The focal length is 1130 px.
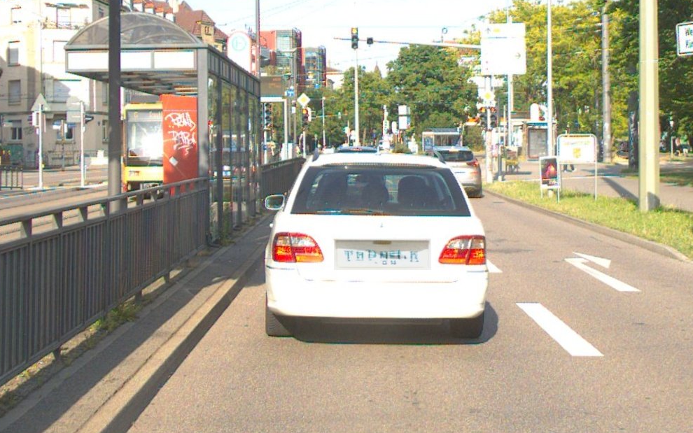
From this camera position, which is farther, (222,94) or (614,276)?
(222,94)

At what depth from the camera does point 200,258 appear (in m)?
14.2

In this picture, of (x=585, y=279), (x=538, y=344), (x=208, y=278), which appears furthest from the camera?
(x=585, y=279)

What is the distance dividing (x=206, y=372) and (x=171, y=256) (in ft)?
13.2

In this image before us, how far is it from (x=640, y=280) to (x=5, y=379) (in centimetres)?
928

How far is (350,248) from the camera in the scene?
8.13 m

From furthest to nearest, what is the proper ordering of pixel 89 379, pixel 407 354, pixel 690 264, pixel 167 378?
1. pixel 690 264
2. pixel 407 354
3. pixel 167 378
4. pixel 89 379

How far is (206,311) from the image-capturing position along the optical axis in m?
9.92

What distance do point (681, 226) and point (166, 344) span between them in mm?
14235

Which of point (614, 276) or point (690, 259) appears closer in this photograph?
point (614, 276)

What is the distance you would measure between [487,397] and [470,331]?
1486 mm

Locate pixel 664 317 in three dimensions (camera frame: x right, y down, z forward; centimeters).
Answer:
(298, 90, 1062)

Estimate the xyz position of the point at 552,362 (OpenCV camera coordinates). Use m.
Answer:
(1.50, 1.01, 8.28)

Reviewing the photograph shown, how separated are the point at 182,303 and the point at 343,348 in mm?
2087

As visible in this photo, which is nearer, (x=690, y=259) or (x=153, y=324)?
(x=153, y=324)

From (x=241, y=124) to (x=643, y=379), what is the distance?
1190 cm

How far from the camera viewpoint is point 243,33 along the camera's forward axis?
80.3ft

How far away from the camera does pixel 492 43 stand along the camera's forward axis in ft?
147

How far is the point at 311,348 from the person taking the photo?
8810mm

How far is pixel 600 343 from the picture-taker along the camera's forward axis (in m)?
9.24

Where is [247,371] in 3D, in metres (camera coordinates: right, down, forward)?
(-0.69, 1.02, 7.99)

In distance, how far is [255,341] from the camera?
9151 mm

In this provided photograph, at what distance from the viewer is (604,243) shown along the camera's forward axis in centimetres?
1945
